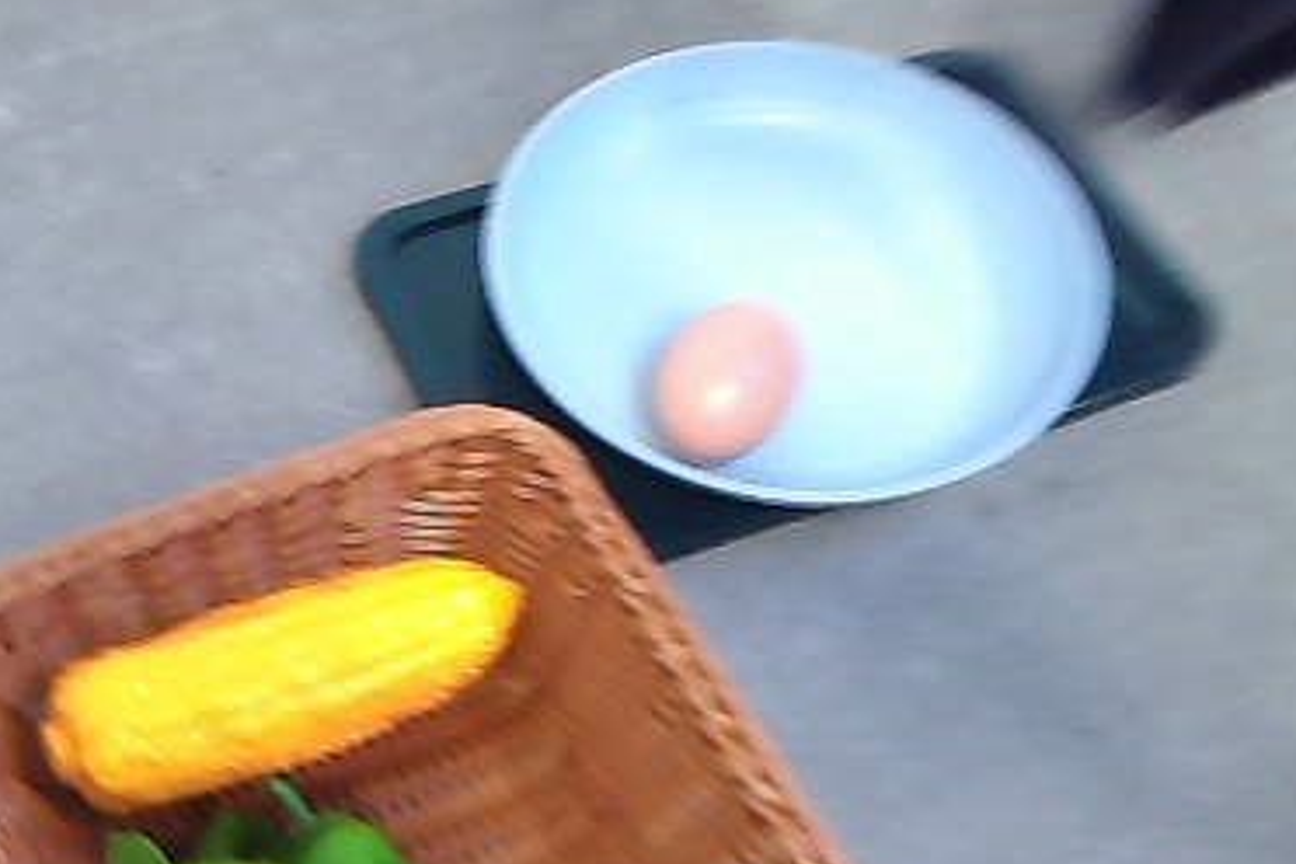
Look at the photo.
To place the yellow corn cob at the brown wicker basket at pixel (600, 789), the robot would have to move it horizontally to the right in the image.
Relative to the light-blue plate at pixel (810, 179), the black tray at pixel (416, 256) is, in the camera's directions, 146 millimetres to the left, 31 millimetres down and 16 millimetres back.
From the egg at pixel (726, 381), the spot where the brown wicker basket at pixel (600, 789) is lies, in the camera's frame, 47 millimetres to the left, 123 millimetres down and 61 millimetres back.
Along the image's vertical axis, the yellow corn cob is displaced from the light-blue plate at pixel (810, 179) in this direction: down.
